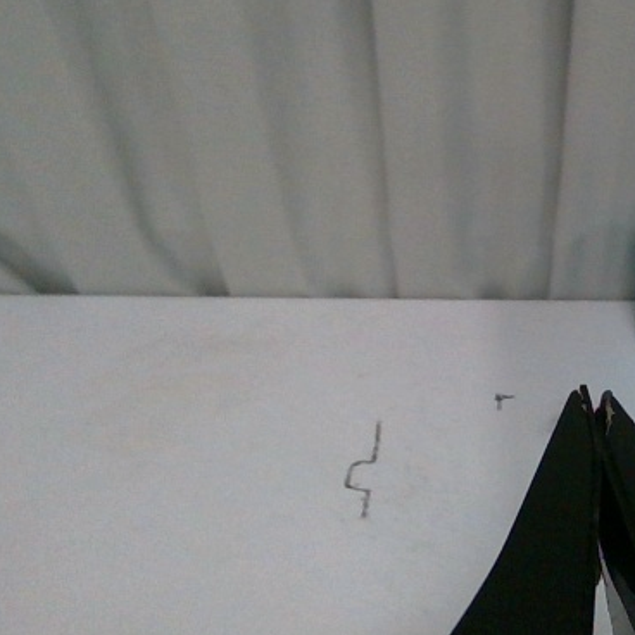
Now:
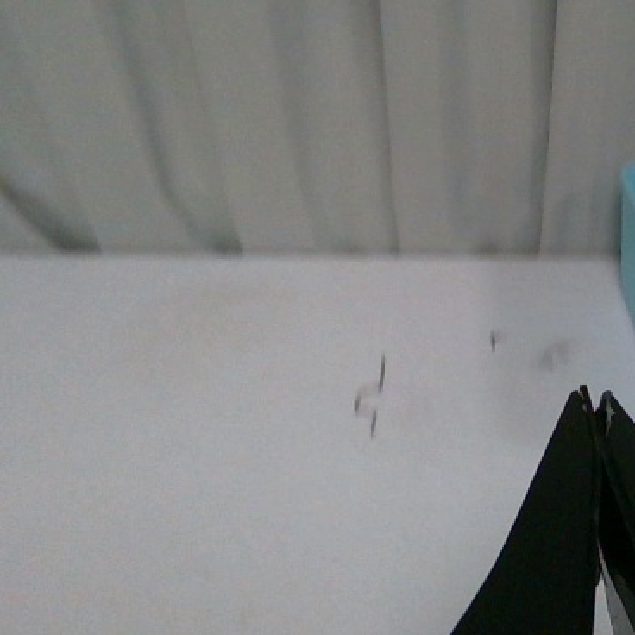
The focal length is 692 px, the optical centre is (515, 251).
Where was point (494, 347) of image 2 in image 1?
[500, 411]
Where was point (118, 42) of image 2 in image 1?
[86, 76]
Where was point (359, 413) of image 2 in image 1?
[350, 490]
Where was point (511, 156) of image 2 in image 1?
[519, 196]
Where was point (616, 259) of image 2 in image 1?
[634, 308]
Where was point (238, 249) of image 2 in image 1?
[225, 294]
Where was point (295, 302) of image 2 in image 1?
[284, 355]
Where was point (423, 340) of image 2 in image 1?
[422, 401]
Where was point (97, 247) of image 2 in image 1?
[74, 291]
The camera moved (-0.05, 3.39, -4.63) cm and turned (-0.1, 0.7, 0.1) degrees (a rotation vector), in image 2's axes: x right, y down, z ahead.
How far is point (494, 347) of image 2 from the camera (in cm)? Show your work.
Match in image 1: (500, 411)
Lens distortion: small
Corrected for the turn = (500, 411) rotated by (0.1, -0.7, -0.1) degrees = (492, 410)
Disparity in y = 410 − 347 = 63 px
Pixels from centre = 410 − 251 = 159 px
Depth = (focal length × move down − pixels from centre × move ahead) ÷ disparity = (692 × 3.39 − 159 × (-4.63)) ÷ 63 = (2345.88 − (-736.17)) ÷ 63 = 3082.05 ÷ 63 = 48.9 cm
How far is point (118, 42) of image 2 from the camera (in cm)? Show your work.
Match in image 1: (86, 76)
Lens distortion: small
Corrected for the turn = (86, 76) rotated by (0.1, -0.7, -0.1) degrees = (74, 74)
Disparity in x = 74 − 118 = -44 px
Pixels from centre = 74 − 515 = -441 px
Depth = (focal length × move right − pixels from centre × move ahead) ÷ disparity = (692 × (-0.05) − (-441) × (-4.63)) ÷ (-44) = (-34.6 − 2041.83) ÷ (-44) = -2076.43 ÷ (-44) = 47.2 cm
